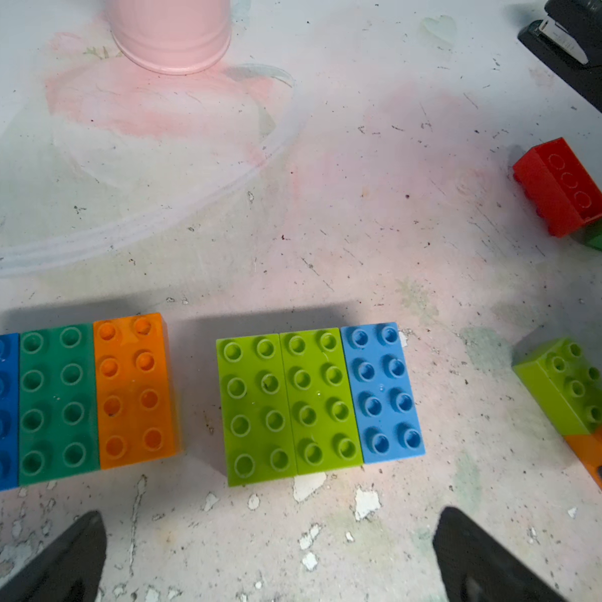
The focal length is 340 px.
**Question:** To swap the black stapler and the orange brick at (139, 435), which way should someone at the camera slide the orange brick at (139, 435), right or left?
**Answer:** Right

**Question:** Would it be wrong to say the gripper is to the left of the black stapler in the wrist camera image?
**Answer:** No

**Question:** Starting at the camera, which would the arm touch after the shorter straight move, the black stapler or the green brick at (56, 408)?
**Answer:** The green brick

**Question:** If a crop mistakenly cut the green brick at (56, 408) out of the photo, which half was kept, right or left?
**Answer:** Right

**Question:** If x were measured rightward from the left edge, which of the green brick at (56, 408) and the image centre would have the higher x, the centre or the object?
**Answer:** The centre

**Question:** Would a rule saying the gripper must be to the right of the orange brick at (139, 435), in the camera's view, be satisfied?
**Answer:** Yes

